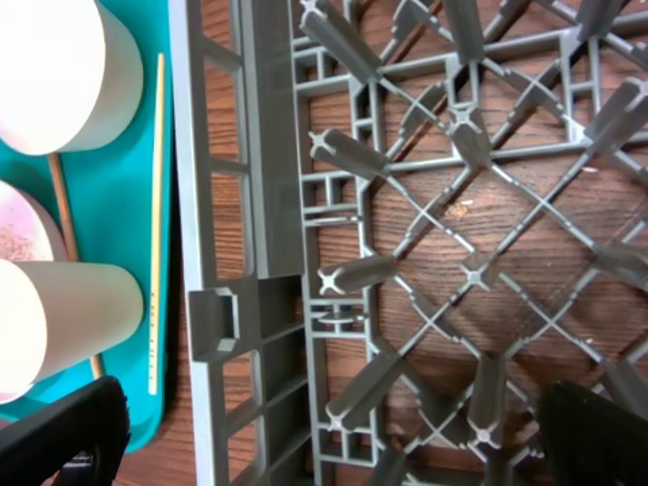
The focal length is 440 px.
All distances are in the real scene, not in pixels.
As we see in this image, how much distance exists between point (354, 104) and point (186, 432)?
0.25m

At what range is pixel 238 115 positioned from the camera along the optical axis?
21.2 centimetres

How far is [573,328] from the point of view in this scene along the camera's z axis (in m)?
0.21

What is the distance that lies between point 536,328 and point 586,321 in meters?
0.03

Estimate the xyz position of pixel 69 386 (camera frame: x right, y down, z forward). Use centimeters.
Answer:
(-20.4, 11.6, 35.5)

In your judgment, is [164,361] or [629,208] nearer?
[629,208]

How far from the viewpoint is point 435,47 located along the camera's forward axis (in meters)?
0.23

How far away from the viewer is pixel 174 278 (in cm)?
31.1

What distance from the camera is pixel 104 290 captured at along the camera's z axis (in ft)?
0.95

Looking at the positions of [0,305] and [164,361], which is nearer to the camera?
[0,305]

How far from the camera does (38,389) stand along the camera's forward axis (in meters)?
0.37

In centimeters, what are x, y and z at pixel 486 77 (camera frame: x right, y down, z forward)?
(8.2, -8.4, 21.9)

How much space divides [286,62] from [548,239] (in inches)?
6.60

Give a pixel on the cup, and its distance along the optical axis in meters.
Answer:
(42, 324), 0.243 meters

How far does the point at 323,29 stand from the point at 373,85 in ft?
0.22

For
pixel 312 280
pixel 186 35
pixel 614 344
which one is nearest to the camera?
pixel 186 35

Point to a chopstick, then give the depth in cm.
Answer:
(155,218), 30.5 cm

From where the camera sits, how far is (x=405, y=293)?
238 millimetres

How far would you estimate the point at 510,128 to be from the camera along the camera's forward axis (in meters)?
0.22
